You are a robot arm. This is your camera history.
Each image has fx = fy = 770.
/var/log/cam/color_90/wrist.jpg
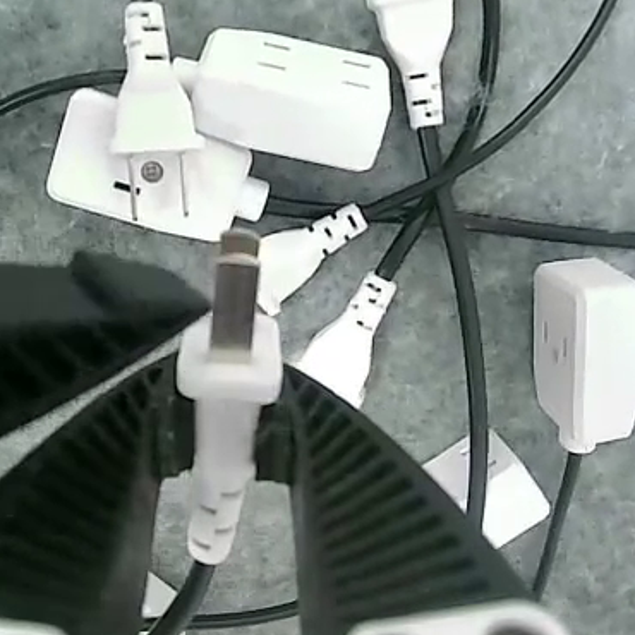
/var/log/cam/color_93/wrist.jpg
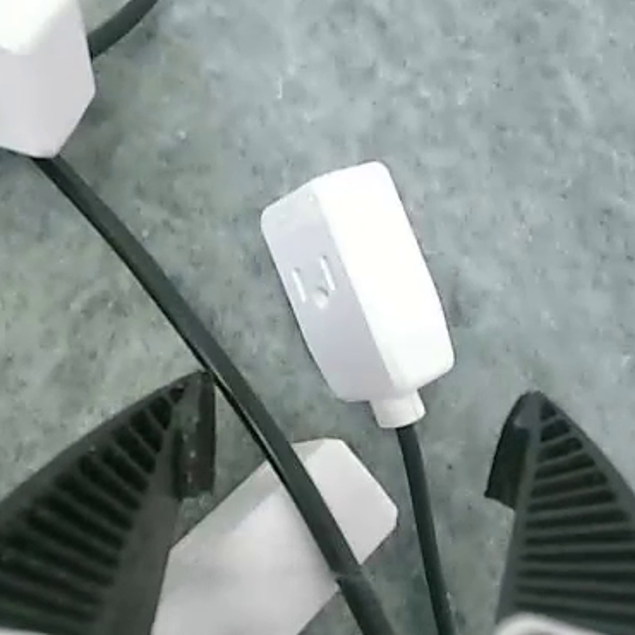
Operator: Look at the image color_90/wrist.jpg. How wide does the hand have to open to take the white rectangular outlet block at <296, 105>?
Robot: I'd estimate 3.2 cm.
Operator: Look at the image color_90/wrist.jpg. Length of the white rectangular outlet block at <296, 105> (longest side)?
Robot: Probably 5.2 cm.
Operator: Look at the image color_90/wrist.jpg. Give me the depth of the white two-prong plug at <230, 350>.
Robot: Approximately 12.4 cm.
